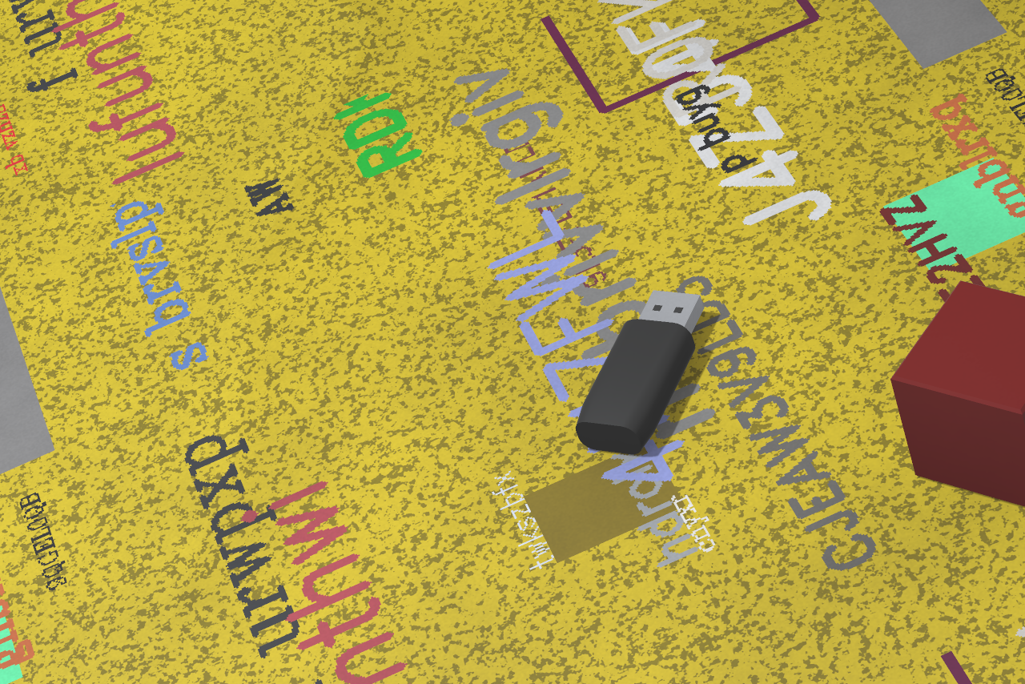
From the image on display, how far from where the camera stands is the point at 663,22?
2.656 ft

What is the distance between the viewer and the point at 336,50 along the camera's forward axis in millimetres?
838

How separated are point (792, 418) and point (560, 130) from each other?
0.13 meters

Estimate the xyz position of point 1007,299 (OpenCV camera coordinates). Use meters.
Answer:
(0.104, -0.009, 0.659)

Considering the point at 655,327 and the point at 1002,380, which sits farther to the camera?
the point at 655,327

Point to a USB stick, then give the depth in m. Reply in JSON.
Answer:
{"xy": [640, 375], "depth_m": 0.703}

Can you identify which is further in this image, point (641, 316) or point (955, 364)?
point (641, 316)

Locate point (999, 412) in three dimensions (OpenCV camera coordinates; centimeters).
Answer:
(9.9, 1.4, 63.9)

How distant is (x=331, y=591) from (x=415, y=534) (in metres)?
0.02

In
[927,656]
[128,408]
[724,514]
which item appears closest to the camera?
[927,656]

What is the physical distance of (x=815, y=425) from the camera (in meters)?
0.69

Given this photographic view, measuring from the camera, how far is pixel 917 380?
0.65 meters

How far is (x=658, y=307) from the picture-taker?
72.1 centimetres

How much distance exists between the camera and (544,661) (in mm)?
663

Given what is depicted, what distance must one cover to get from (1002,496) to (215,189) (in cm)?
24.4

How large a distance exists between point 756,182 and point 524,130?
0.225 ft

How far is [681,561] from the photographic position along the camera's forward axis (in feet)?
2.21

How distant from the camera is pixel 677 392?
711mm
